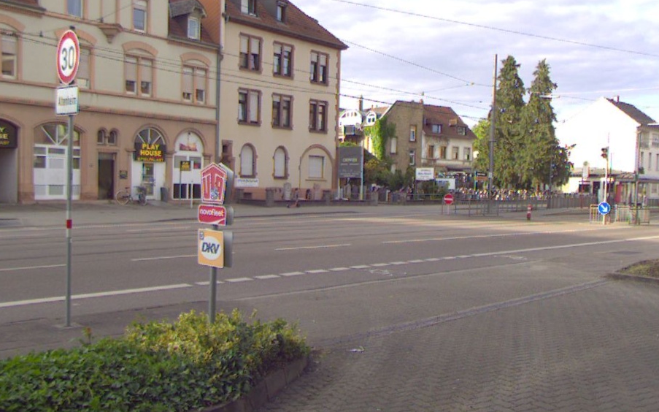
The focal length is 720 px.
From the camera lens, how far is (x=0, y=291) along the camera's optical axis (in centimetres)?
1055

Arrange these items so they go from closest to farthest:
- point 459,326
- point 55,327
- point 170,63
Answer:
point 55,327, point 459,326, point 170,63

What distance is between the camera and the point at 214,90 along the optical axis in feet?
145

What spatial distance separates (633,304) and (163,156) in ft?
114

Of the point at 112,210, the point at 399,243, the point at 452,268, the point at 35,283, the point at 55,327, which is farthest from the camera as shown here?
the point at 112,210

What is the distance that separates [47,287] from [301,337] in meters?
5.05

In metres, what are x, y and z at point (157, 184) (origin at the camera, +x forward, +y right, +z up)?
(41.49, -10.00, 1.18)

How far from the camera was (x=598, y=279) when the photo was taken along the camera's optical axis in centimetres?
1334

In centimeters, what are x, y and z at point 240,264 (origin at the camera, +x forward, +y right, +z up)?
(1461, -183, -114)

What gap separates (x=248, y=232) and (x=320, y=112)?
31824 mm

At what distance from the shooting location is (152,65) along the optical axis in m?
40.6

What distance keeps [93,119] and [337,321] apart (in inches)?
1246

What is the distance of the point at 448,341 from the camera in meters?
7.98

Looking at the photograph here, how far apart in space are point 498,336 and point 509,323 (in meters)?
0.95

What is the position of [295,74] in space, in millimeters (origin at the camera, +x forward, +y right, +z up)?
(50184, -2454, 8794)

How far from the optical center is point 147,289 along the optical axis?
37.4 feet

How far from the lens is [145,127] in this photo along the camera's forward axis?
133 ft

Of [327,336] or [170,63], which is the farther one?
[170,63]

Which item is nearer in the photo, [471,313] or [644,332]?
[644,332]

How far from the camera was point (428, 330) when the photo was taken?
8.58 m

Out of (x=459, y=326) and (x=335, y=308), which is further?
(x=335, y=308)

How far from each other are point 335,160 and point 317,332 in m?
45.6

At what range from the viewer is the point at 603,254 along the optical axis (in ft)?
60.1
